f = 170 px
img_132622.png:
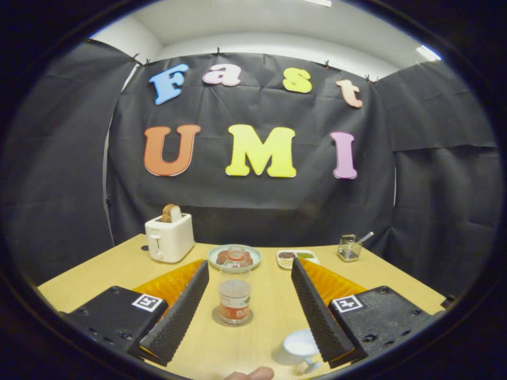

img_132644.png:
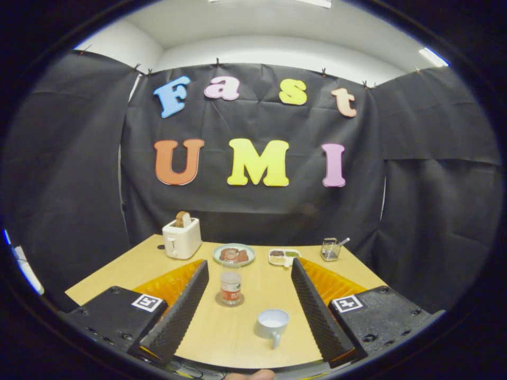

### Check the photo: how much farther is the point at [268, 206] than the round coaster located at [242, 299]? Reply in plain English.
Roughly 0.537 m farther from the camera.

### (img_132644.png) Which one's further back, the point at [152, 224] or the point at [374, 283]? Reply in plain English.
The point at [152, 224] is further away.

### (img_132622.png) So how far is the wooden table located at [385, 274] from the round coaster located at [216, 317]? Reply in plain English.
Somewhere around 0.579 m.

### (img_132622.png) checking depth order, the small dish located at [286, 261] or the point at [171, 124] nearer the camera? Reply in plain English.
the small dish located at [286, 261]

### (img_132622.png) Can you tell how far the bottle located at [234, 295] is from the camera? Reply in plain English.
The camera is 0.243 m from the bottle located at [234, 295].

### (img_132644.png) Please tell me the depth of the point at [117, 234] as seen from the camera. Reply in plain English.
Estimated at 0.826 m.

